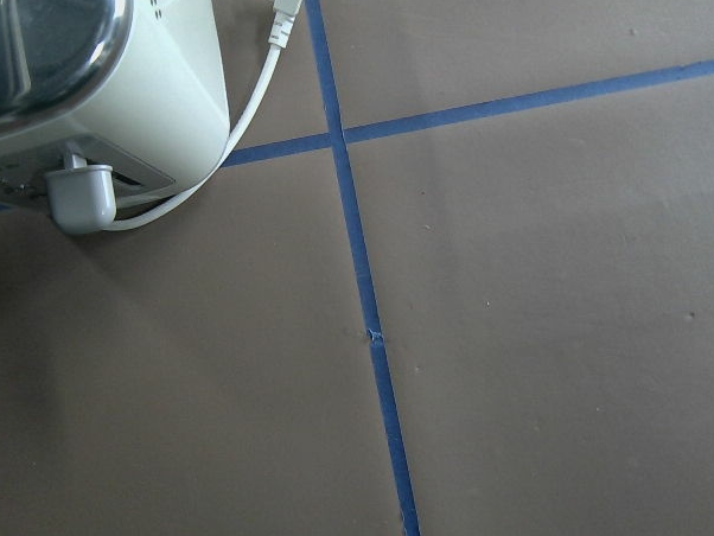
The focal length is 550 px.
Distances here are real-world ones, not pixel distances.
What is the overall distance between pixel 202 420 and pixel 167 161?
0.571 ft

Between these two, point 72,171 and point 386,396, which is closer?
point 72,171

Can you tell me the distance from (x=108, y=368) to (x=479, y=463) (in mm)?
253

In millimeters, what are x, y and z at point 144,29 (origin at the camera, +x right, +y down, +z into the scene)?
(-80, -90, 208)

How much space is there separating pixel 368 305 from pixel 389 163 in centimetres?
9.6

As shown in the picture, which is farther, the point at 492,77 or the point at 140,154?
the point at 492,77

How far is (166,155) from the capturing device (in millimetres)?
277

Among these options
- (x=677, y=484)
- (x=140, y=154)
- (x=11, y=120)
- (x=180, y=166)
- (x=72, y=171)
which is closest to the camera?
(x=11, y=120)

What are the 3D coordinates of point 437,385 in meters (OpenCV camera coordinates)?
(0.053, 0.078, 0.364)

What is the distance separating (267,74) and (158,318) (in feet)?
0.58

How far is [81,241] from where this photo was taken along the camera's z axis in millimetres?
366

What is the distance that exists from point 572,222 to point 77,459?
0.36 metres

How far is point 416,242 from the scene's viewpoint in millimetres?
368

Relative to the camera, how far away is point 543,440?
36.2 cm

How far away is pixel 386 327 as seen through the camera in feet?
1.20

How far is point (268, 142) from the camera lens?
369 mm

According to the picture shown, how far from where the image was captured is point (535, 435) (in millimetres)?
362

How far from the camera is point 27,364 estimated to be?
363mm

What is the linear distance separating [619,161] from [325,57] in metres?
0.21

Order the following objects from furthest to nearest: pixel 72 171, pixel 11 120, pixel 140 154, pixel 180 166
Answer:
1. pixel 180 166
2. pixel 140 154
3. pixel 72 171
4. pixel 11 120

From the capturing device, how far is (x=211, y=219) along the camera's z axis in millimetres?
367

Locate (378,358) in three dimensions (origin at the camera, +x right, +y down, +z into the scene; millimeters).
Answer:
(14, 60, 364)

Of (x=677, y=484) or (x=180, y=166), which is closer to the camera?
(x=180, y=166)
